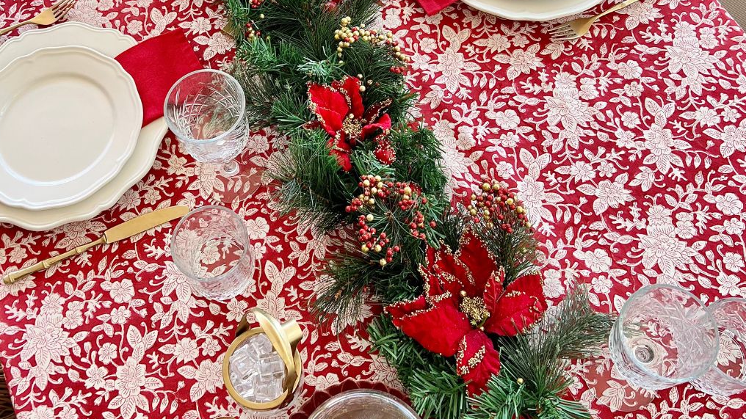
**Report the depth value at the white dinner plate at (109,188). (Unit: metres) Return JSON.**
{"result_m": 1.42}

